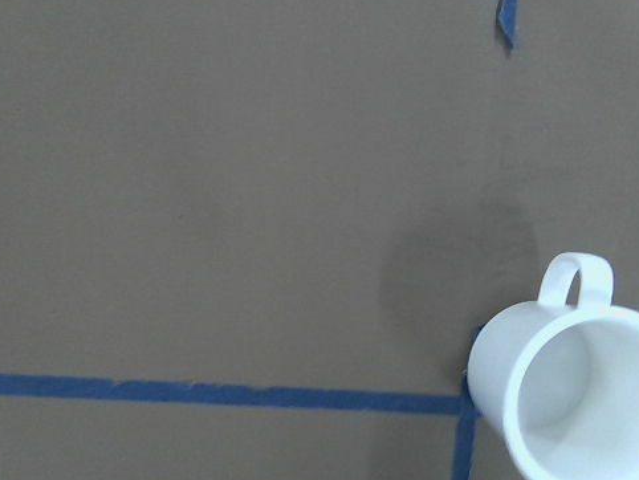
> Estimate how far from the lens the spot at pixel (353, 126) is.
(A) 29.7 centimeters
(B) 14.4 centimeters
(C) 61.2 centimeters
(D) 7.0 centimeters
(A) 29.7 centimeters
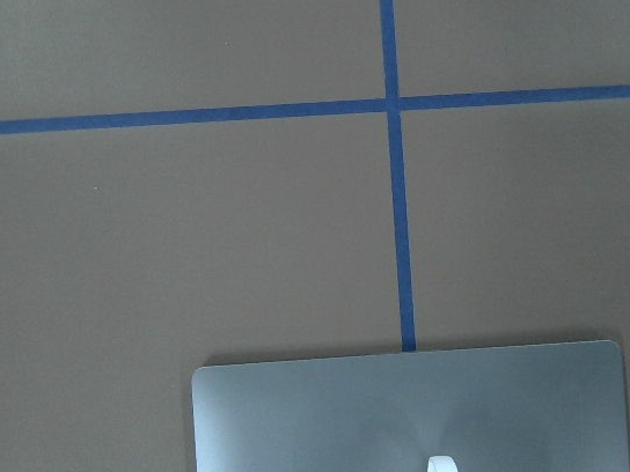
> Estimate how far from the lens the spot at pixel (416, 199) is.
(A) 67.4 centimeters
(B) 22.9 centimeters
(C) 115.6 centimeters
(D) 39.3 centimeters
(D) 39.3 centimeters
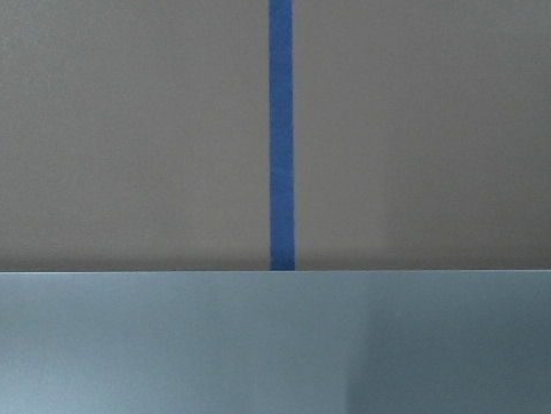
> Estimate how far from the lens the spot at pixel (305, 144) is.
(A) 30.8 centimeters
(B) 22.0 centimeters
(B) 22.0 centimeters
